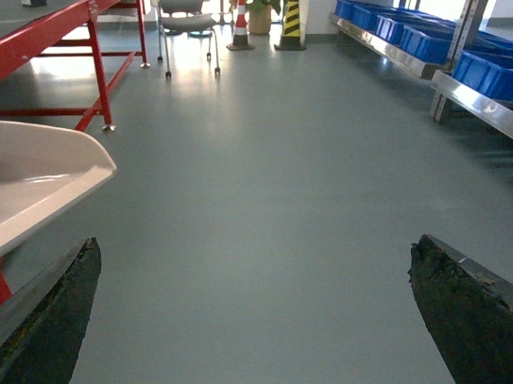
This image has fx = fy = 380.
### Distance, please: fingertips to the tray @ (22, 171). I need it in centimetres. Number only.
26.1

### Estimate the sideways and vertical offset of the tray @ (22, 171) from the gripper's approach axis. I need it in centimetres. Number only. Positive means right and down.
-16.9, 8.6

